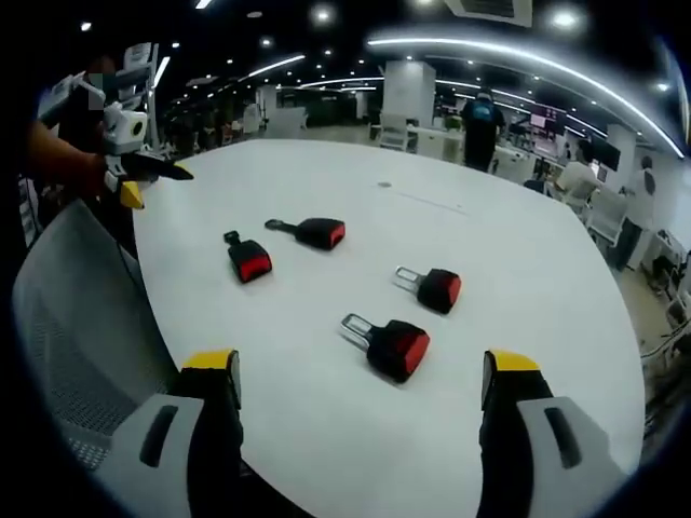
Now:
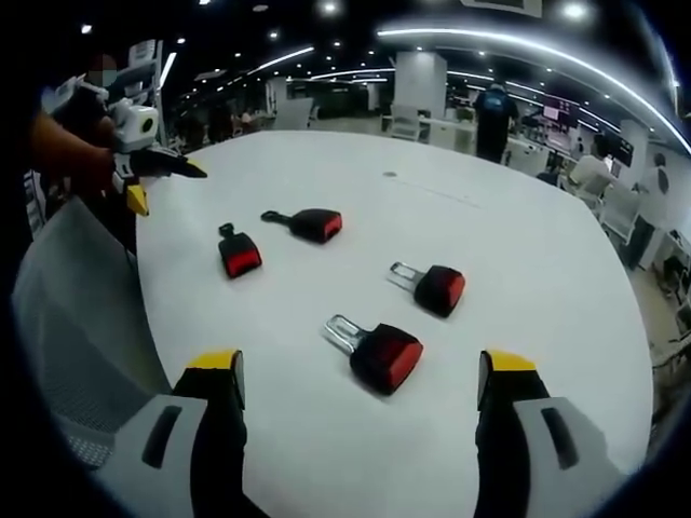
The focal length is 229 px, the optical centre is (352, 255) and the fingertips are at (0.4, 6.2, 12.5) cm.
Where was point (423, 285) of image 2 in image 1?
[425, 286]
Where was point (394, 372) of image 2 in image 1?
[408, 361]
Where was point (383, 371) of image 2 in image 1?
[399, 360]
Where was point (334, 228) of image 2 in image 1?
[338, 236]
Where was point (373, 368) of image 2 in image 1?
[390, 358]
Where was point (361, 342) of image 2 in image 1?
[375, 337]
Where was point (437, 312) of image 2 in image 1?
[438, 309]
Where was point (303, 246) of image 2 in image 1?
[310, 252]
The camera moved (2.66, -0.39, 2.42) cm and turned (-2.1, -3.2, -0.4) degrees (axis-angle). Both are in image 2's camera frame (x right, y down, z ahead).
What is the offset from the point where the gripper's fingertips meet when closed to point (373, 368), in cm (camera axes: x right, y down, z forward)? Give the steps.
Same point in image 1: (390, 358)
Lens distortion: small
Corrected for the turn = (390, 358) rotated by (2.1, 3.2, 0.4) degrees = (402, 349)
Parallax in x = 402 − 373 = 29 px
Pixels from centre = 402 − 352 = 50 px
Depth = (focal length × move right − pixels from centre × move ahead) / parallax = (229 × 2.66 − 50 × 2.42) / 29 = (609.14 − 121) / 29 = 488.14 / 29 = 16.8 cm
Right of the camera ≈ 1.7 cm
Down from the camera ≈ 9.2 cm
Offset = (right, down, depth) − fingertips = (1.7, 9.2, 16.8) − (0.4, 6.2, 12.5) = (1.3, 3.0, 4.3) cm
Between the fingers? no
